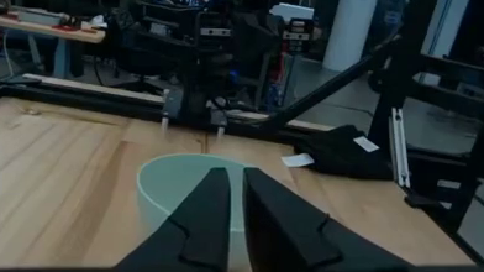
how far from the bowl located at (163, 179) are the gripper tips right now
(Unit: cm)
About 28.6 cm.
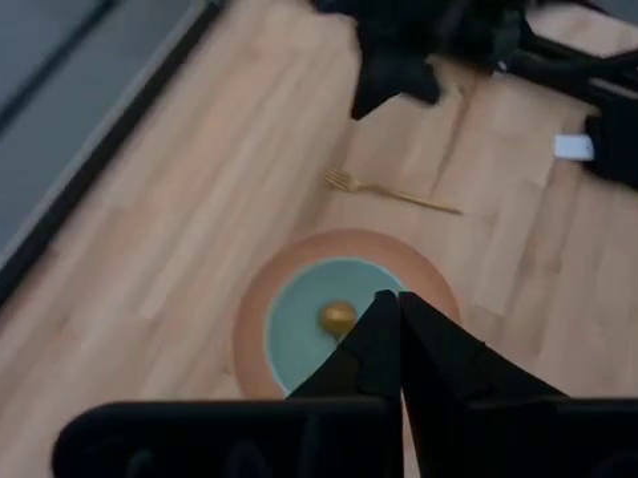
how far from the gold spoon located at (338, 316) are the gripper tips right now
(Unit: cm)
About 35.4 cm.
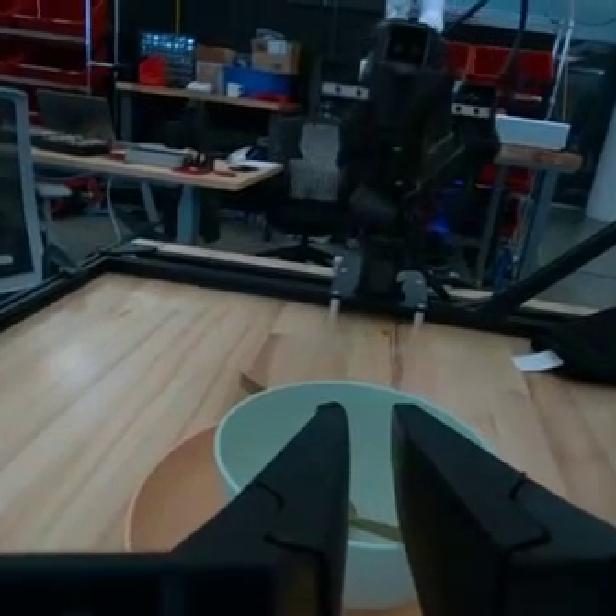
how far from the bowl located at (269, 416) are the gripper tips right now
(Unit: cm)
About 25.2 cm.
